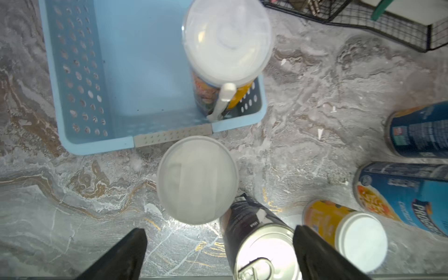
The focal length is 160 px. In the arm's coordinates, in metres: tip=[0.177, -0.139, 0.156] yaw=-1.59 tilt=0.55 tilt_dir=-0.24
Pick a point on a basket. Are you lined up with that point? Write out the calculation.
Basket: pixel (120, 75)
Where the gripper would land: (215, 214)
Gap right in the image ≈ -0.131 m
Gap up in the image ≈ 0.157 m
Image right, in the arm's axes = (cos(yaw), sin(yaw)) = (cos(-1.59), sin(-1.59)) = (-0.019, -1.000)
Image up, in the arm's axes = (-sin(yaw), cos(yaw)) = (1.000, -0.019)
Move = gap right * image right + gap up * image up = -0.131 * (-0.019, -1.000) + 0.157 * (1.000, -0.019) = (0.159, 0.128) m
Goal = tip + move = (0.177, -0.139) + (0.159, 0.128) = (0.336, -0.011) m
Length of the move = sqrt(0.159^2 + 0.128^2) = 0.204 m
Lined up (within 0.02 m)? 0.204 >= 0.02, so no
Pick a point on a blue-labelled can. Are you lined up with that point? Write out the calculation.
Blue-labelled can: pixel (402, 191)
Where the gripper would land: (215, 214)
Gap right in the image ≈ 0.254 m
Gap up in the image ≈ -0.004 m
Image right, in the arm's axes = (cos(yaw), sin(yaw)) = (cos(-1.59), sin(-1.59)) = (-0.019, -1.000)
Image up, in the arm's axes = (-sin(yaw), cos(yaw)) = (1.000, -0.019)
Move = gap right * image right + gap up * image up = 0.254 * (-0.019, -1.000) + (-0.004) * (1.000, -0.019) = (-0.009, -0.254) m
Goal = tip + move = (0.177, -0.139) + (-0.009, -0.254) = (0.168, -0.393) m
Length of the move = sqrt((-0.009)^2 + (-0.254)^2) = 0.254 m
Lined up (within 0.02 m)? 0.254 >= 0.02, so no
